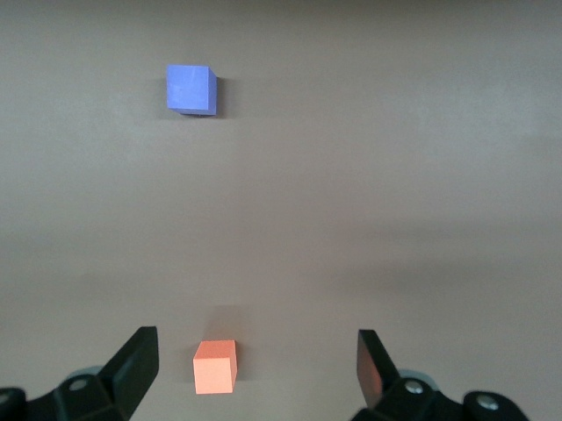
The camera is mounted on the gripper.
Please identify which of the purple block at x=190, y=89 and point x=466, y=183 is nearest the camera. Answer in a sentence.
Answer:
Between the purple block at x=190, y=89 and point x=466, y=183, the one closer to the camera is the purple block at x=190, y=89.
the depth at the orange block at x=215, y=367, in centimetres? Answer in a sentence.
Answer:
In camera coordinates, the orange block at x=215, y=367 has a depth of 55.0 cm.
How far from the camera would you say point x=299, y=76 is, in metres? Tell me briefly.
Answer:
The depth of point x=299, y=76 is 0.536 m.
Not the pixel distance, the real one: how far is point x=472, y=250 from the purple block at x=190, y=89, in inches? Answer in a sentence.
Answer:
Going straight from point x=472, y=250 to the purple block at x=190, y=89 covers 20.9 in.
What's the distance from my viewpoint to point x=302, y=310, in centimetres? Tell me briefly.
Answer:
The z-distance from the camera to point x=302, y=310 is 59.7 cm.
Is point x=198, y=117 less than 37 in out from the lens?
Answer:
yes
